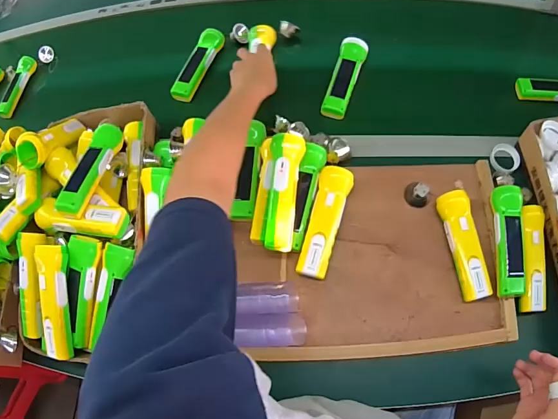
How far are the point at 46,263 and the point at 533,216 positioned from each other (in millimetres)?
712

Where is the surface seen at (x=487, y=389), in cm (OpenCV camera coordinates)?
(28.7, 26.3, 46.9)

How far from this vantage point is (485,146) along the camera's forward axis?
62.7 cm

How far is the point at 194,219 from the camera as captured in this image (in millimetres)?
320

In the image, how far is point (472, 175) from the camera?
1.992 ft

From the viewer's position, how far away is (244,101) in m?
0.540

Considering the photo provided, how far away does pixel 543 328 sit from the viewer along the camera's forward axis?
507 mm

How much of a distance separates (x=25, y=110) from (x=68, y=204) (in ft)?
1.781

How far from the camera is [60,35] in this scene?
913mm

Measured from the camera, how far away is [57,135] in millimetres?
575

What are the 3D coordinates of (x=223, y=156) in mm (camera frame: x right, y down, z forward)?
(-62, -58, 432)

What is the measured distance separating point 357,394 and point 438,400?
0.114m

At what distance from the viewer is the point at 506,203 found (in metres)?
0.532

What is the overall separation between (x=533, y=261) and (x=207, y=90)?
0.688 metres

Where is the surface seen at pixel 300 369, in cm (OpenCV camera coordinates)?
(2.7, 21.8, 51.3)

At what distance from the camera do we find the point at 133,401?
0.165m
